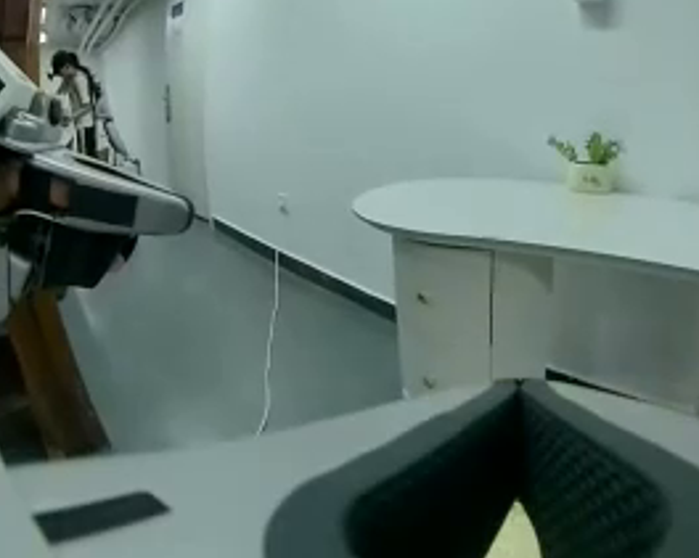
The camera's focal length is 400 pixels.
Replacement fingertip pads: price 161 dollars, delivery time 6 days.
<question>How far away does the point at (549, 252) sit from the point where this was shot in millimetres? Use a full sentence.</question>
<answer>The point at (549, 252) has a depth from the camera of 595 millimetres.</answer>
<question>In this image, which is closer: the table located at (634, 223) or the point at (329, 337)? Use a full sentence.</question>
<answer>Comparing the table located at (634, 223) and the point at (329, 337), the smaller distance from the camera belongs to the table located at (634, 223).</answer>
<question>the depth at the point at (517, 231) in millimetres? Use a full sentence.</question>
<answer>The point at (517, 231) lies at roughly 669 millimetres from the camera.</answer>
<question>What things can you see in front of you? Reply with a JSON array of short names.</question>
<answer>["potted plant", "white desk with drawers", "white cable", "grey floor", "white wall", "door", "person", "robot arm", "gripper fingers", "white tabletop"]</answer>
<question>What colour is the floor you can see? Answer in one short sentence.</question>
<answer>The floor is grey.</answer>
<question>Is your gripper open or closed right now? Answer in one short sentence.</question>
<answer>My gripper is closed, with its fingertips touching.</answer>
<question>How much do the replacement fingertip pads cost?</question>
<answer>161 dollars</answer>
